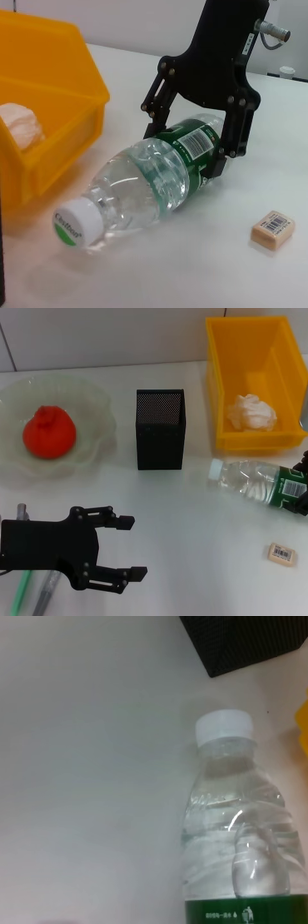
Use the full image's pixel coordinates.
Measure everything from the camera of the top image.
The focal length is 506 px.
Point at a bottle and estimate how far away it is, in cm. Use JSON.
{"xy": [152, 184], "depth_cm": 37.0}
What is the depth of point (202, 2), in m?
0.744
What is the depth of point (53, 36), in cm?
43.7
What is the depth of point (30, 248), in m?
0.352
